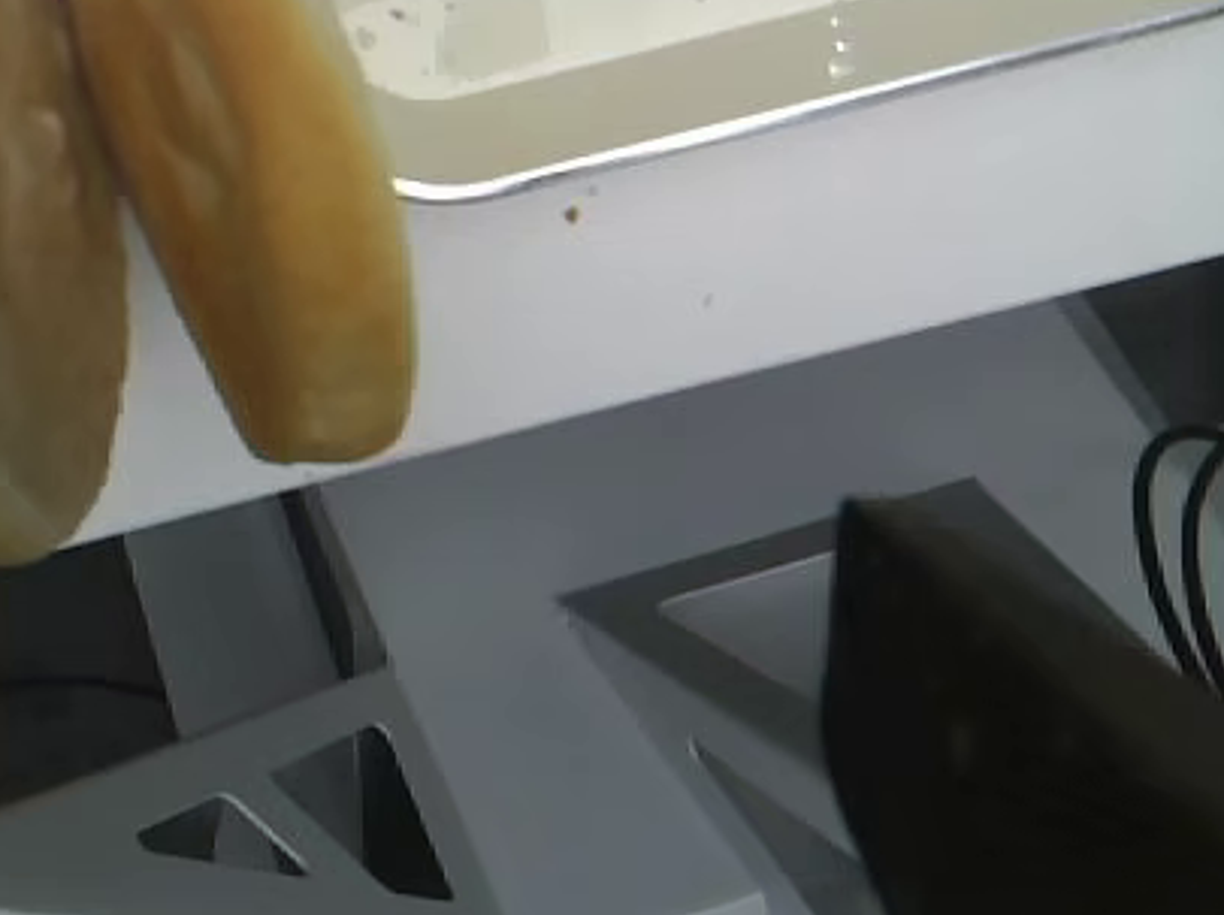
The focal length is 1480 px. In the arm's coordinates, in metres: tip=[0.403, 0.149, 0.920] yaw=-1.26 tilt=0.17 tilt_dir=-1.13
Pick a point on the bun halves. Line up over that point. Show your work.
Bun halves: at (80, 173)
Spot straight below the gripper: (324, 360)
Error right in the image ≈ -0.028 m
Error up in the image ≈ 0.008 m
Image right, in the arm's axes = (cos(yaw), sin(yaw)) = (cos(-1.26), sin(-1.26)) = (0.306, -0.952)
Image up, in the arm's axes = (-sin(yaw), cos(yaw)) = (0.952, 0.306)
Move = error right × image right + error up × image up = -0.028 × (0.306, -0.952) + 0.008 × (0.952, 0.306) = (-0.001, 0.029) m
New position = tip + move = (0.403, 0.149) + (-0.001, 0.029) = (0.402, 0.178) m
Distance to move = √((-0.001)² + 0.029²) = 0.029 m
Already lined up (within 0.02 m)? 0.029 ≥ 0.02, so no
